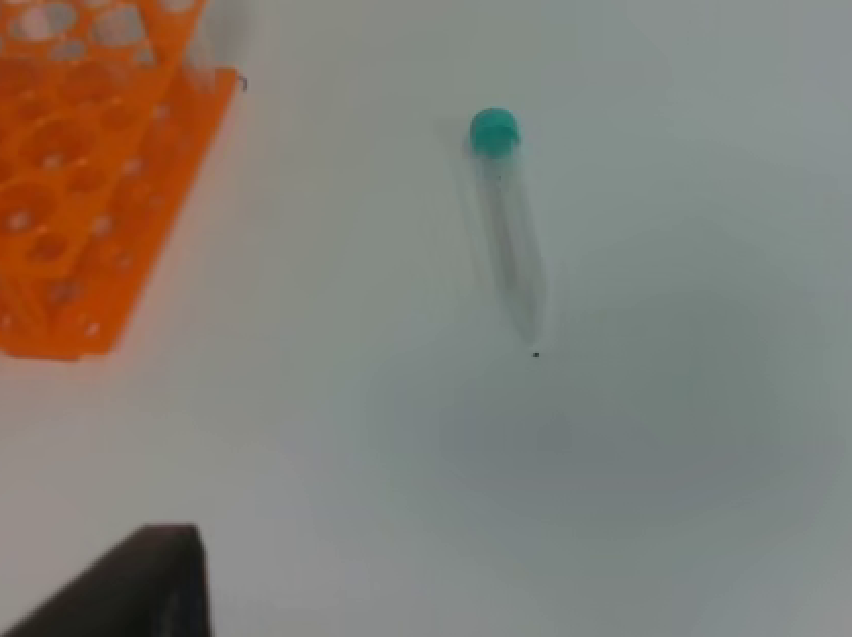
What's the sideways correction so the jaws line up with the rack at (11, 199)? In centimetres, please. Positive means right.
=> -18.9
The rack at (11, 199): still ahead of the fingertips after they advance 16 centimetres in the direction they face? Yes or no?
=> Yes
